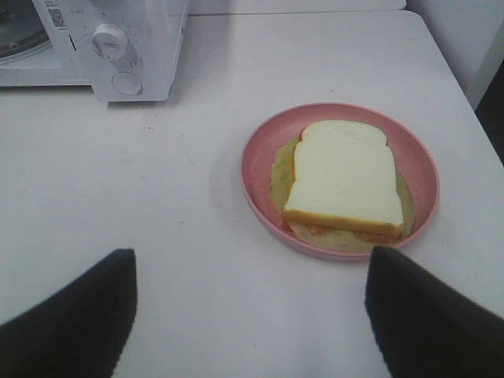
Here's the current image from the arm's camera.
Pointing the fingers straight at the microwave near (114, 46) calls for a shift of 14.6 cm to the left and 4.6 cm up.
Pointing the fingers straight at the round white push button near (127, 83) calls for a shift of 14.9 cm to the left and 0.1 cm up.
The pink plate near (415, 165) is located 36.3 cm from the end effector's fingertips.
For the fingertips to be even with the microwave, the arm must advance 36.6 cm.
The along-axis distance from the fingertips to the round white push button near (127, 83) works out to 41.0 cm.
